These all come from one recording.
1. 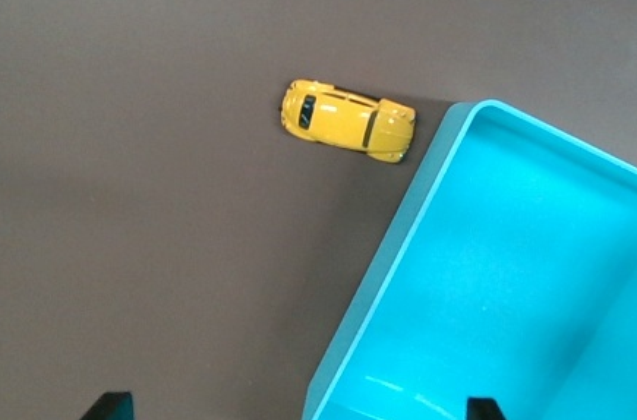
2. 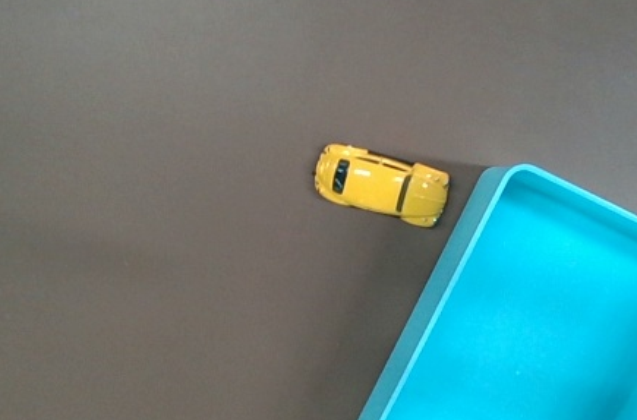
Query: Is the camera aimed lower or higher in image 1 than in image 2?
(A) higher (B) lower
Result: (B)
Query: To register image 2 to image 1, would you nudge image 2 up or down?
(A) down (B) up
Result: (B)
